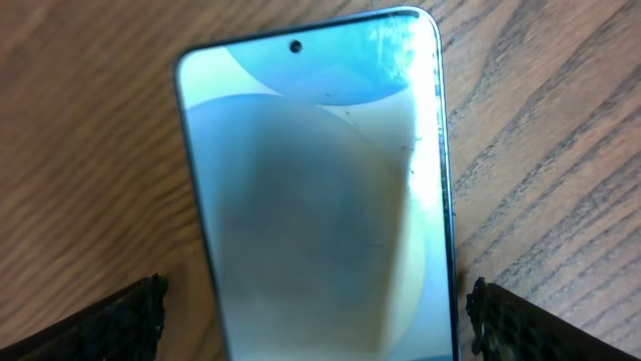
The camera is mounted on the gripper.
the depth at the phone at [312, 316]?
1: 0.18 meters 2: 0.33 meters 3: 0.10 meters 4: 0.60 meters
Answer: 3
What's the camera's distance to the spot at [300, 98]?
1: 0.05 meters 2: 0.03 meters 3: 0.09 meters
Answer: 3
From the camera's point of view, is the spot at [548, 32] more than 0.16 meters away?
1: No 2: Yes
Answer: 1
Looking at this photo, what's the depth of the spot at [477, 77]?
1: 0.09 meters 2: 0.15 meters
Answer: 1
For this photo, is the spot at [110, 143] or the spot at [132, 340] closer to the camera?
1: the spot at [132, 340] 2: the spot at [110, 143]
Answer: 1
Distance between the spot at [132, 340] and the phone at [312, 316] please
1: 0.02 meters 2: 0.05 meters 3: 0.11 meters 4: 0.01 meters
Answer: 2
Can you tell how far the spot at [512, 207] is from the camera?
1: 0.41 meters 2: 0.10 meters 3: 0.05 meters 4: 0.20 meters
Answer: 2
